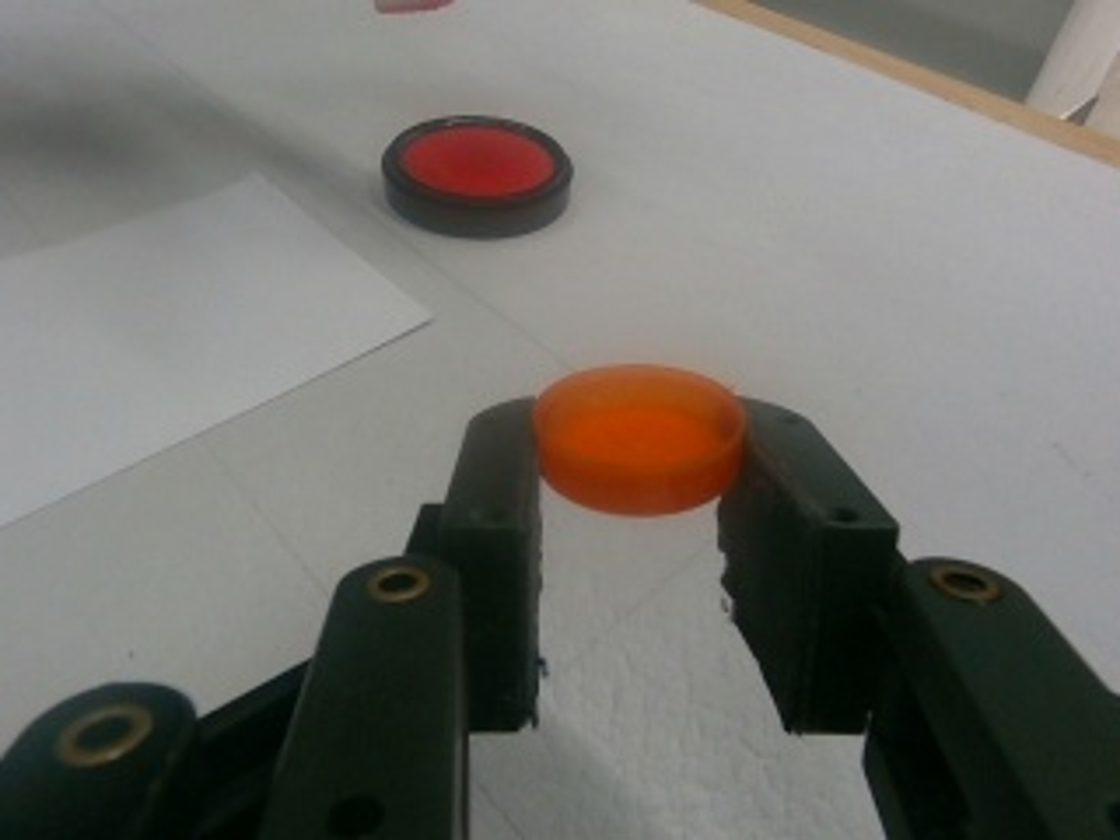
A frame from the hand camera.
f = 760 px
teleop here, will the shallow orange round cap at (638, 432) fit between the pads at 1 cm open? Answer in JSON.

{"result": false}

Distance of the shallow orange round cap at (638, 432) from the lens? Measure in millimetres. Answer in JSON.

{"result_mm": 86}

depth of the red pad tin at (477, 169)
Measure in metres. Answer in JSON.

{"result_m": 0.271}

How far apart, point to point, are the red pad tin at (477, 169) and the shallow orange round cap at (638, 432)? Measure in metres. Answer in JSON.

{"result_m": 0.210}

